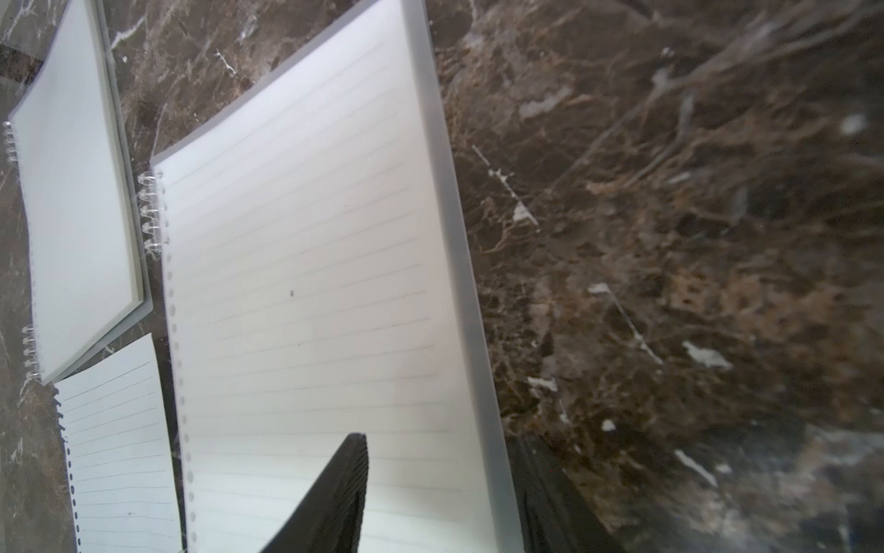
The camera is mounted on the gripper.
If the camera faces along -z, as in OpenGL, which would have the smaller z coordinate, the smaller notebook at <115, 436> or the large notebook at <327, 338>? the smaller notebook
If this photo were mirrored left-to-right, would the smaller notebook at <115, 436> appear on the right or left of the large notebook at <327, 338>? right
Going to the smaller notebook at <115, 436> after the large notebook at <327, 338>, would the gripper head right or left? left
